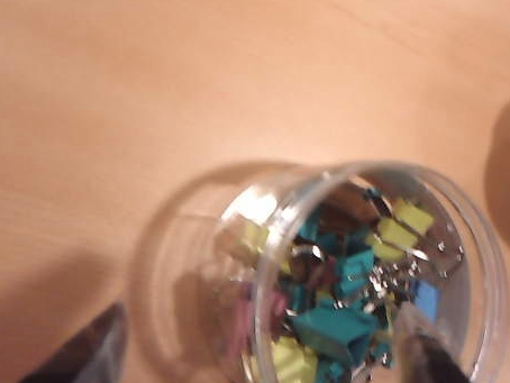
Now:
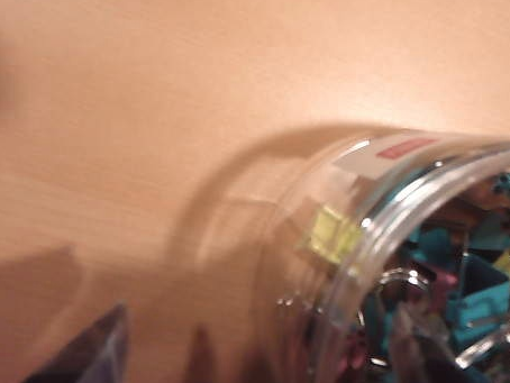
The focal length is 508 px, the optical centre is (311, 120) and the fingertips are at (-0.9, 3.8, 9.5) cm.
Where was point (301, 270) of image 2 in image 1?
[235, 264]
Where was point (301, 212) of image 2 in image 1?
[233, 223]
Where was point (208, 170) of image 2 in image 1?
[167, 193]
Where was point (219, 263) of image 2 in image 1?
[174, 264]
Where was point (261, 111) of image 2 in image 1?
[205, 151]
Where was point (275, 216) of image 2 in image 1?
[215, 227]
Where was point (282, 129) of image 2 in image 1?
[222, 163]
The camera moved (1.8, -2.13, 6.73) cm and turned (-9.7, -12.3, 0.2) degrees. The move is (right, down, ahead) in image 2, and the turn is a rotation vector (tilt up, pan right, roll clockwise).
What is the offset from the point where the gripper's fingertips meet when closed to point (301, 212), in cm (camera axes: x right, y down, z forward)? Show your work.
In image 1: (233, 223)
Lens distortion: small
With the camera's turn undone = (233, 223) rotated by (9.7, 12.3, -0.2) degrees = (344, 135)
Disparity in y = 135 - 212 = -77 px
Pixels from centre = 135 - 120 = 15 px
Depth = (focal length * move down - pixels from centre * move ahead) / disparity = (508 * (-2.13) - 15 * 6.73) / (-77) = (-1082.04 - 100.95) / (-77) = -1182.99 / (-77) = 15.4 cm
Right of the camera = (x - centre x) * depth / focal length = (301 - 311) * 15.4 / 508 = -0.3 cm
Down from the camera = (y - centre y) * depth / focal length = (212 - 120) * 15.4 / 508 = 2.8 cm
From the fingertips = (right, down, depth) - fingertips = (-0.3, 2.8, 15.4) - (-0.9, 3.8, 9.5) = (0.6, -1.0, 5.9) cm
Between the fingers? no
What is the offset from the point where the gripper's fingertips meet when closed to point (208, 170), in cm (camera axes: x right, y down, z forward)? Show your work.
In image 1: (167, 193)
Lens distortion: small
With the camera's turn undone = (167, 193) rotated by (9.7, 12.3, -0.2) degrees = (281, 105)
Disparity in x = 281 - 208 = 73 px
Pixels from centre = 281 - 311 = -30 px
Depth = (focal length * move right - pixels from centre * move ahead) / disparity = (508 * 1.8 - (-30) * 6.73) / 73 = (914.4 - (-201.9)) / 73 = 1116.3 / 73 = 15.3 cm
Right of the camera = (x - centre x) * depth / focal length = (208 - 311) * 15.3 / 508 = -3.1 cm
Down from the camera = (y - centre y) * depth / focal length = (170 - 120) * 15.3 / 508 = 1.5 cm
From the fingertips = (right, down, depth) - fingertips = (-3.1, 1.5, 15.3) - (-0.9, 3.8, 9.5) = (-2.2, -2.3, 5.8) cm
Between the fingers? no
